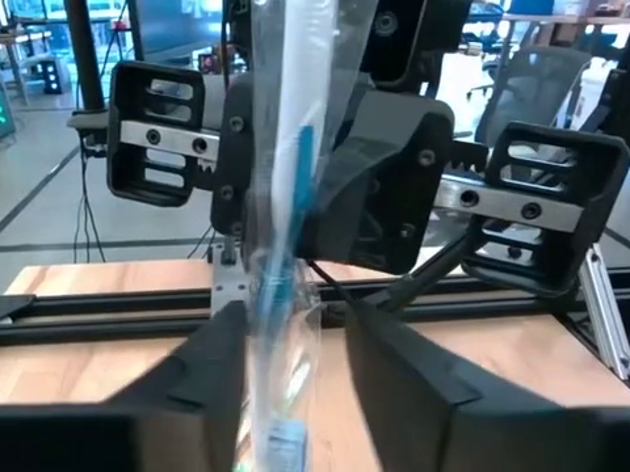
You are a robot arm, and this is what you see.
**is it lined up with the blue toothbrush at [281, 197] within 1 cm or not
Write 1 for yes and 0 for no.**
0

